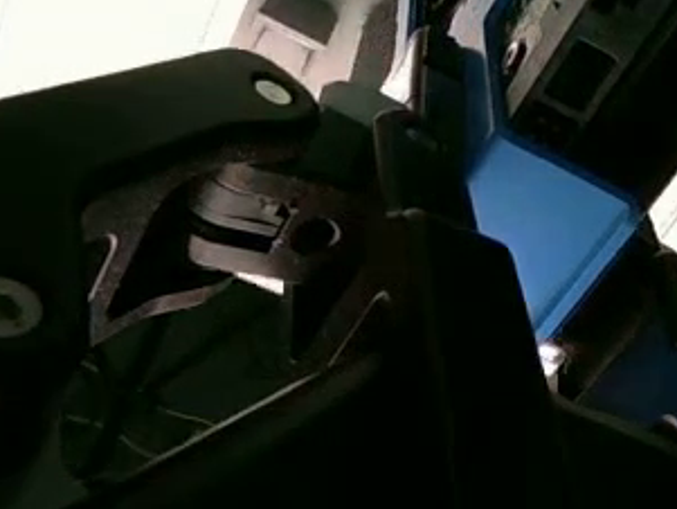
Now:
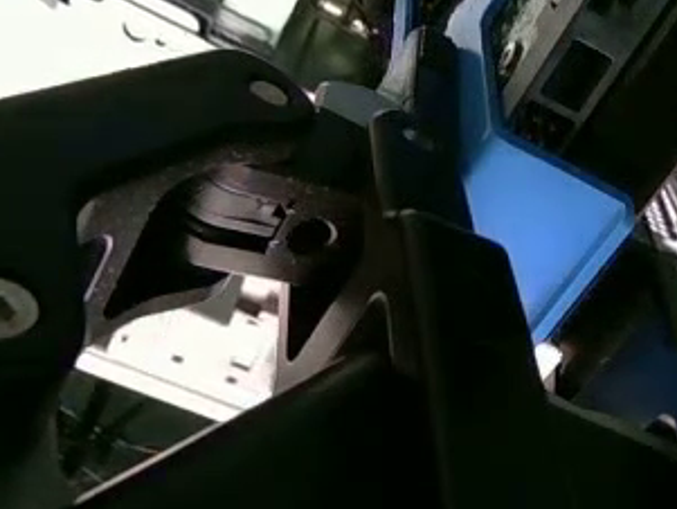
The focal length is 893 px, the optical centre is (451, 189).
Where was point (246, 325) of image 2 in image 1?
hidden
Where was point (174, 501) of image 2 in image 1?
on the gripper
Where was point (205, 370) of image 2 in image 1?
hidden
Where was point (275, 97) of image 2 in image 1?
on the gripper
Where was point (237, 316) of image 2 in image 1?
hidden
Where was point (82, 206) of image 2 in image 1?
on the gripper
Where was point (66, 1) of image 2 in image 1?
out of view
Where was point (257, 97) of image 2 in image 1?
on the gripper
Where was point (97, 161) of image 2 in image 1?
on the gripper
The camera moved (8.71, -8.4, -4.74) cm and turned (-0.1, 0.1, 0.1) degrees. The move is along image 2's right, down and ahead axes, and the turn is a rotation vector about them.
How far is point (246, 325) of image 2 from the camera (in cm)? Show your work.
Same point in image 1: hidden, so can't triangulate
Estimated depth ≈ 57.1 cm
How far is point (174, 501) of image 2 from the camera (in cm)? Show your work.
Same point in image 1: it moves with the camera, so can't triangulate
Estimated depth ≈ 6.4 cm
